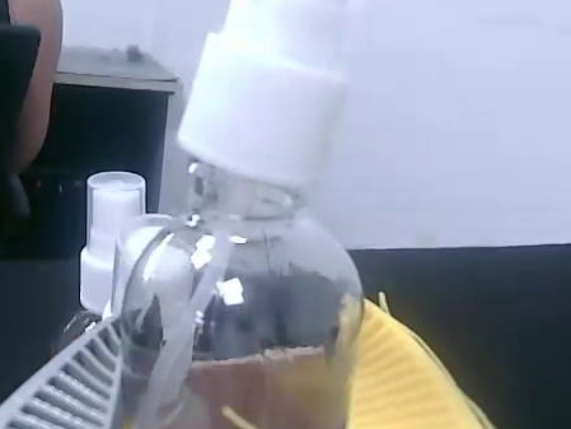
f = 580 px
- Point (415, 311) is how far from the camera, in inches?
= 18.7
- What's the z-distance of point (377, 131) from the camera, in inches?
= 43.9
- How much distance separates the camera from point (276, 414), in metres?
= 0.093
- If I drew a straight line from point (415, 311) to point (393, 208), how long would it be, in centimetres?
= 62.6
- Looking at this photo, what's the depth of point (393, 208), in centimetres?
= 108.8
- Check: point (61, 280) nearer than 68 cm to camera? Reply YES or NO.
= YES.
